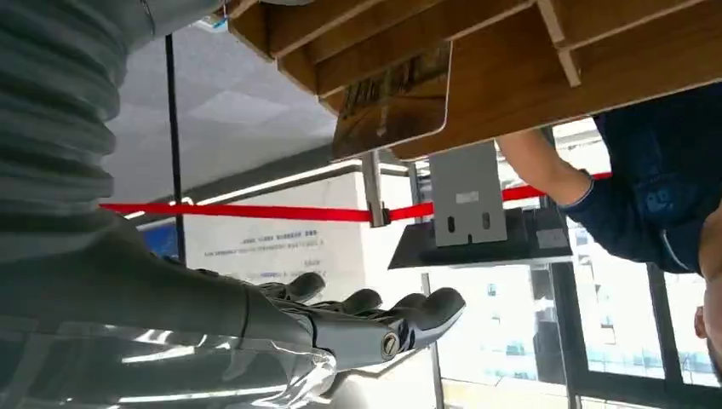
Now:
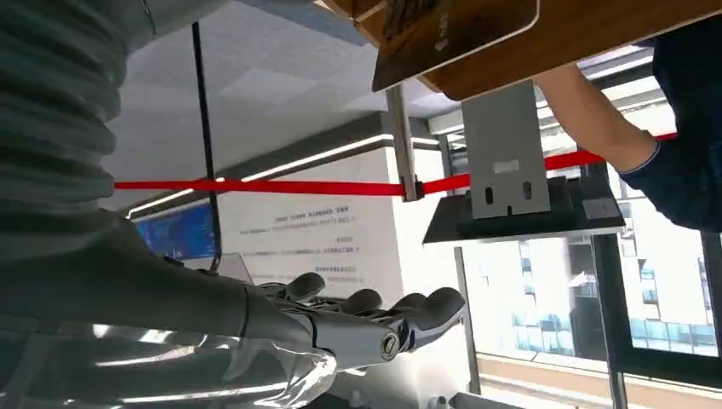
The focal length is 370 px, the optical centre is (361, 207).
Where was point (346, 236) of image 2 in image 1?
[314, 259]
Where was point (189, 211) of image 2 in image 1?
[149, 232]
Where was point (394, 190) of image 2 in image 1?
[362, 216]
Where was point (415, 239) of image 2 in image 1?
[380, 264]
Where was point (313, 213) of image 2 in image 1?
[281, 236]
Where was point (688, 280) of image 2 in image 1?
[640, 304]
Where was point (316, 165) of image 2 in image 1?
[284, 188]
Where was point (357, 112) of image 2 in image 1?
[325, 138]
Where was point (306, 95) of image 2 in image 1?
[277, 119]
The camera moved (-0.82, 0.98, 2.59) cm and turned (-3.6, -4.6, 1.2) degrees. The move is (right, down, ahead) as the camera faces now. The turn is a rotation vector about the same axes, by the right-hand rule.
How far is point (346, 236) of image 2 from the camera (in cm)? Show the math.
In image 1: (314, 259)
Lens distortion: small
Corrected for the turn = (314, 259) rotated by (3.6, 4.6, -1.2) degrees = (345, 236)
Shift in x = 345 - 346 = -1 px, too small to triangulate
Estimated depth ≈ 369.4 cm
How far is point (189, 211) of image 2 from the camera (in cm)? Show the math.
In image 1: (149, 232)
Lens distortion: small
Corrected for the turn = (149, 232) rotated by (3.6, 4.6, -1.2) degrees = (188, 212)
Shift in x = 188 - 189 = -1 px, too small to triangulate
Estimated depth ≈ 583.4 cm
